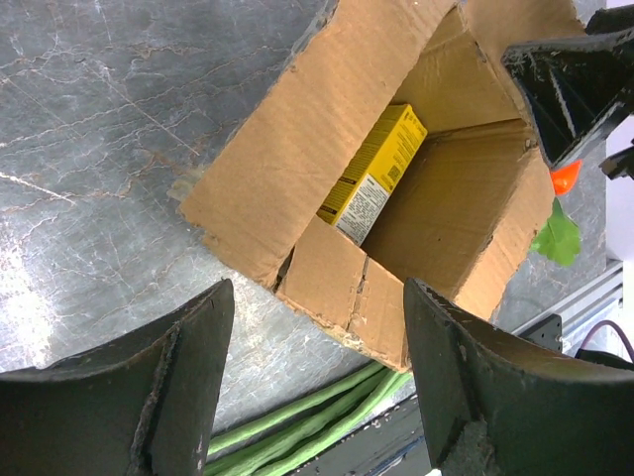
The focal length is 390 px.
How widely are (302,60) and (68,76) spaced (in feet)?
0.55

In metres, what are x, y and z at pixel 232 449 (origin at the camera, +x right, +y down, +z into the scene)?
(-0.079, 0.184, 0.337)

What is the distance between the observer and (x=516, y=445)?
0.07 m

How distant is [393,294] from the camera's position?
0.25m

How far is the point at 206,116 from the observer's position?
291 mm

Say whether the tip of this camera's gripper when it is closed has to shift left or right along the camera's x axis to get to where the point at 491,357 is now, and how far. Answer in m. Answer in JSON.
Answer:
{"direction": "right", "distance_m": 0.035}

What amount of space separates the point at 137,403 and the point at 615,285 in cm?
81.3

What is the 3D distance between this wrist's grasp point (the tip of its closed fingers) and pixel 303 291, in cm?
5.7

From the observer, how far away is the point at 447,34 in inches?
9.44

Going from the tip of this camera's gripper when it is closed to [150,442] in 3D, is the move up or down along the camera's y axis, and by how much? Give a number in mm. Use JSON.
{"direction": "down", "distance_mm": 21}

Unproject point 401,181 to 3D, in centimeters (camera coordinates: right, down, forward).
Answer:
(7.5, -5.4, 37.0)

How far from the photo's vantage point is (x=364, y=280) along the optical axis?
0.24 metres

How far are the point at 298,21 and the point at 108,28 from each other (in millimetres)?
143

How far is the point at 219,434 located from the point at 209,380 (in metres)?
0.26

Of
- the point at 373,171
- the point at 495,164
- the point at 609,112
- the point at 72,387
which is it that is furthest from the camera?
the point at 373,171

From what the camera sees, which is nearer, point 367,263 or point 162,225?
point 367,263

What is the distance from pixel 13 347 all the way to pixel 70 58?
19.0cm

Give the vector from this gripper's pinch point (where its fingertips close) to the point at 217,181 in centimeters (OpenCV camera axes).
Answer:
(-4.4, -4.4, 2.1)

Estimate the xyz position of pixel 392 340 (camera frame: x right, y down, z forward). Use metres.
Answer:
(0.043, 0.062, 0.239)

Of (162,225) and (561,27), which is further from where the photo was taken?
(162,225)

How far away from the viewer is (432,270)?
0.29 m

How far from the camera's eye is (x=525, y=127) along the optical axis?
0.28 m

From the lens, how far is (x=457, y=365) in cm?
8.9

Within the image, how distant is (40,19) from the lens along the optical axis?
0.769 feet

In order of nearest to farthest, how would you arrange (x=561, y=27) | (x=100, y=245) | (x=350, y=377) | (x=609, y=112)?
(x=609, y=112) < (x=561, y=27) < (x=100, y=245) < (x=350, y=377)

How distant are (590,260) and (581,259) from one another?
0.096 feet
